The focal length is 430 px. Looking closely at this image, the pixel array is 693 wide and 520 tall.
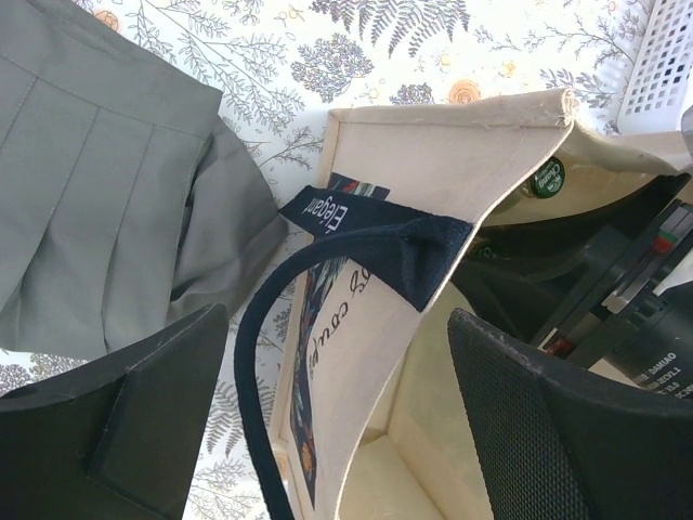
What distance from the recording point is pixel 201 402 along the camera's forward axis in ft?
0.412

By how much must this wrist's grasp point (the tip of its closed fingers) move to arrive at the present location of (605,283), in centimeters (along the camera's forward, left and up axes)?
(1.7, -10.7, 1.0)

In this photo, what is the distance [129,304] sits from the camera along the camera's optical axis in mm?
328

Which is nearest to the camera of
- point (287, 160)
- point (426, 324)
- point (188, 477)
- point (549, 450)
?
point (549, 450)

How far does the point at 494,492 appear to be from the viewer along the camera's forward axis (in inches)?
4.07

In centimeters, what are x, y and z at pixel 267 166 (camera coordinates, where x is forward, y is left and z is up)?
(37.7, 6.2, 8.7)

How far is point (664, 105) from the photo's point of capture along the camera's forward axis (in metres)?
0.412

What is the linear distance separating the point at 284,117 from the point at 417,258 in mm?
263

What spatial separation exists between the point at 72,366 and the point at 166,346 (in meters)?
0.330

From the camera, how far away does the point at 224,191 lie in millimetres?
342

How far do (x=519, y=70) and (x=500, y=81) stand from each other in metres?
0.025

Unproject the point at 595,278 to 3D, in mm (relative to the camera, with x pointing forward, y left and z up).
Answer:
(169, -103, -6)

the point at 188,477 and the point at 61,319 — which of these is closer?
the point at 188,477

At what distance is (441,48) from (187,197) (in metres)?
0.273

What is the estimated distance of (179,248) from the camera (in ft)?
1.114

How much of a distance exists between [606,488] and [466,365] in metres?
0.064

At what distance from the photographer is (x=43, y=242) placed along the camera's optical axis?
300mm

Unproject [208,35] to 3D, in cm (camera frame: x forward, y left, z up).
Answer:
(34.0, 10.5, 18.4)

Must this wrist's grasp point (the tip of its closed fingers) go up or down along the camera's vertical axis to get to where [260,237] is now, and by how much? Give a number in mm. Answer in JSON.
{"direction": "up", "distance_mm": 41}

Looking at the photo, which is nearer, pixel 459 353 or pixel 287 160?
pixel 459 353

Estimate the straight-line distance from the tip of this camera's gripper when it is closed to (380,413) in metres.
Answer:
0.356

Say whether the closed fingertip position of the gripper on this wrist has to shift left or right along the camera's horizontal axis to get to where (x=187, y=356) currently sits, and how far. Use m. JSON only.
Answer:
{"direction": "left", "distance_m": 0.039}

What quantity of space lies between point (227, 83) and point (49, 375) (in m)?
0.291

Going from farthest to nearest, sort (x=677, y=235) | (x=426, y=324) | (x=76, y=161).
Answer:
(x=426, y=324) > (x=76, y=161) > (x=677, y=235)

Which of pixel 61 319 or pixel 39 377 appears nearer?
pixel 61 319

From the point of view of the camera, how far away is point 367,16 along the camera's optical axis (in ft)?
1.226

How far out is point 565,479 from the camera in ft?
0.234
